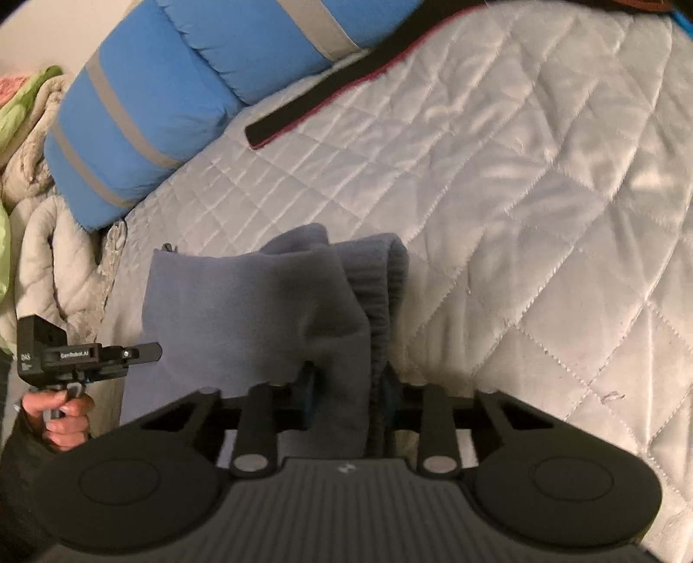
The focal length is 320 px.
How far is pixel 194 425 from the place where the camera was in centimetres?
6.8

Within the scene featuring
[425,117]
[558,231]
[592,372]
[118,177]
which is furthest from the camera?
[118,177]

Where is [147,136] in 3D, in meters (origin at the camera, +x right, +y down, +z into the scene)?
(-0.348, -0.280, 0.443)

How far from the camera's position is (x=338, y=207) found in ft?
0.777

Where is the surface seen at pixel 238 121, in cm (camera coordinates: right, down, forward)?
(-15.8, -25.8, 41.3)

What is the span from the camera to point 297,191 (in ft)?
0.921

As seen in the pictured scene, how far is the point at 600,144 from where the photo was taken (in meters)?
0.124

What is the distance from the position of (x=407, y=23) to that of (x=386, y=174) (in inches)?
7.37

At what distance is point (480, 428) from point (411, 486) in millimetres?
37

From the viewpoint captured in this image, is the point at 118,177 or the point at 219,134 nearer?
the point at 219,134

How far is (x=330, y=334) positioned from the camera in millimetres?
144

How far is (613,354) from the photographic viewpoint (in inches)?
3.72

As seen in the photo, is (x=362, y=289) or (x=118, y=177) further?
(x=118, y=177)

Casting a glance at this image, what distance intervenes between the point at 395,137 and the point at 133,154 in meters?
0.524

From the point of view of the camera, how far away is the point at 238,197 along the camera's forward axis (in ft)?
1.116

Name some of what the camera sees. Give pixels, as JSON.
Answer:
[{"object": "ribbed band", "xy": [383, 295]}]

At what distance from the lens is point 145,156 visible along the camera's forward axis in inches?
18.99

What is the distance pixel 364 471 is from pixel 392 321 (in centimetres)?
12.5
